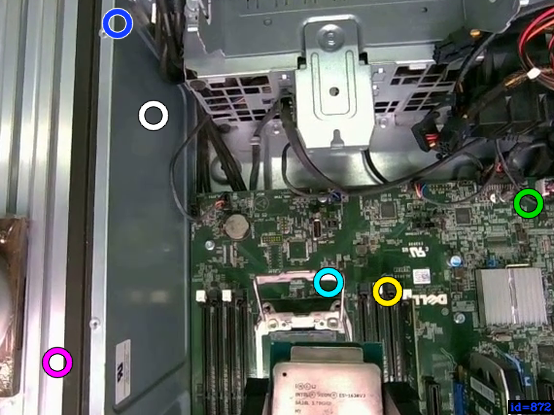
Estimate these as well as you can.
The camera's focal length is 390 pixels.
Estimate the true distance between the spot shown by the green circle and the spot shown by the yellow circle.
0.132 m
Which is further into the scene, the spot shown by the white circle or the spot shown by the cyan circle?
The spot shown by the cyan circle
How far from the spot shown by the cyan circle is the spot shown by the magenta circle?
0.255 m
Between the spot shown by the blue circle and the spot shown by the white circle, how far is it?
0.069 m
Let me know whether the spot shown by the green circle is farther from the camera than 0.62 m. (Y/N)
N
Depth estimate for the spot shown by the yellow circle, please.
0.295 m
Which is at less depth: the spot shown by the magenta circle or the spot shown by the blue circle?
The spot shown by the blue circle
